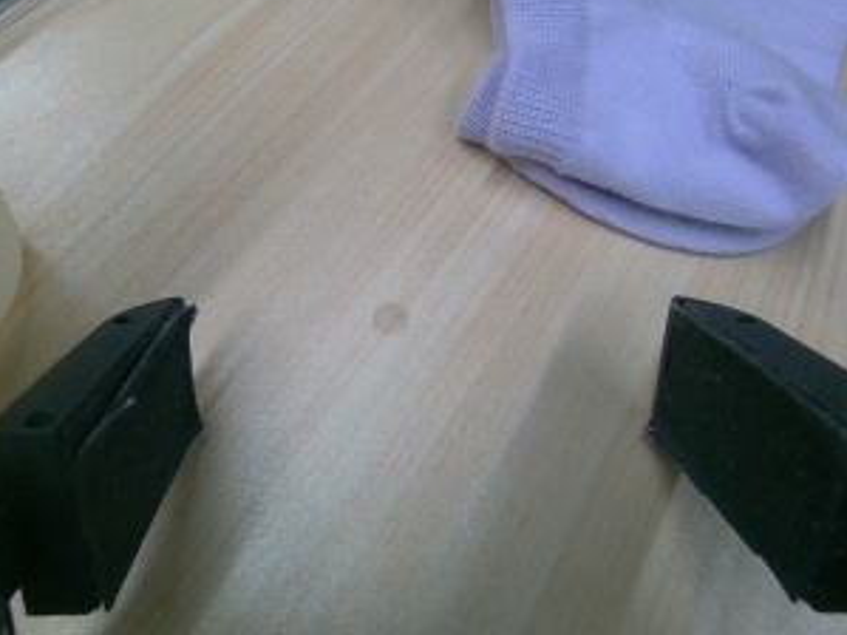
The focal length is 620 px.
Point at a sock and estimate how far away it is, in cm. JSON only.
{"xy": [658, 103], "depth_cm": 12.2}
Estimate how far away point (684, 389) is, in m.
0.083
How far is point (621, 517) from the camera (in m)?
0.096
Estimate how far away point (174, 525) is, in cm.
9.4
